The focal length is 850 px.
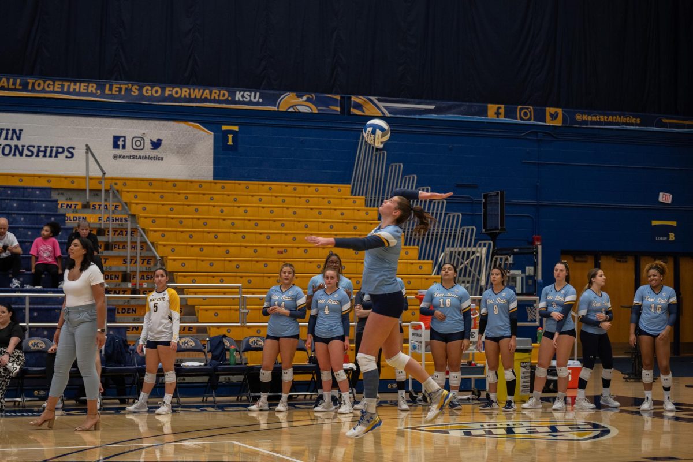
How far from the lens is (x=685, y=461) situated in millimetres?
6941

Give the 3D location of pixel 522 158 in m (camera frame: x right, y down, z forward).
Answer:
(4.30, -1.77, 20.67)

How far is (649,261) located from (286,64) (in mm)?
10473

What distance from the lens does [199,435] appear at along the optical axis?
8359 millimetres

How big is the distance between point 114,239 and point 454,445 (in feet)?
31.3

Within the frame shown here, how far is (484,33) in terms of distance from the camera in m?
21.6

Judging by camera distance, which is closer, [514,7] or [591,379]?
[591,379]

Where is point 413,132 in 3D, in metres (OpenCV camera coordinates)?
(1.59, -2.34, 20.12)

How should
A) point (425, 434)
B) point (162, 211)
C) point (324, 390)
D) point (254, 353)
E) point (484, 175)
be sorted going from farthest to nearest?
point (484, 175) → point (162, 211) → point (254, 353) → point (324, 390) → point (425, 434)

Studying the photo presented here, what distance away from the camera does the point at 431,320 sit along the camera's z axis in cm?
1117

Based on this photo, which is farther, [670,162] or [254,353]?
[670,162]

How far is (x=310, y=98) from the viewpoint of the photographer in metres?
19.6

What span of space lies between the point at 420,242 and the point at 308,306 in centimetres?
799

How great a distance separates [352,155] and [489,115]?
3.67 meters

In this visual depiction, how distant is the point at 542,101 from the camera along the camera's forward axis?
70.8 feet

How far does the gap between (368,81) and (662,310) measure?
11643mm

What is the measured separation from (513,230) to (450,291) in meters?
9.67

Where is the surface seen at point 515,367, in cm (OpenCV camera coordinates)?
(241, 194, 1205)

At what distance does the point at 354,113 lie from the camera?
19.8 metres

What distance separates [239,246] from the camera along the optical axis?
53.2 ft

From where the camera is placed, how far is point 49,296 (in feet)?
39.0

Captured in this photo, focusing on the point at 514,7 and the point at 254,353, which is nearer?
the point at 254,353

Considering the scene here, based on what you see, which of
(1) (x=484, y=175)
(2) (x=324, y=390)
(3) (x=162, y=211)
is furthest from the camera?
(1) (x=484, y=175)
